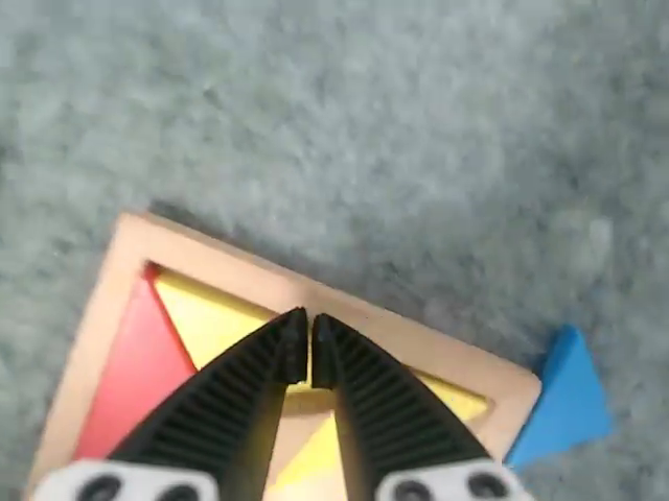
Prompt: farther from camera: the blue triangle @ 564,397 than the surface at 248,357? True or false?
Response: true

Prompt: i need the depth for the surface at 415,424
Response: The camera is 0.088m from the surface at 415,424.

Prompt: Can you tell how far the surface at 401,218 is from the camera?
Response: Looks like 0.132m.

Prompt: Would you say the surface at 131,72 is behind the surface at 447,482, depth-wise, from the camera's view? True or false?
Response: true

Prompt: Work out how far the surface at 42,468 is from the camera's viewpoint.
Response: About 0.139m.

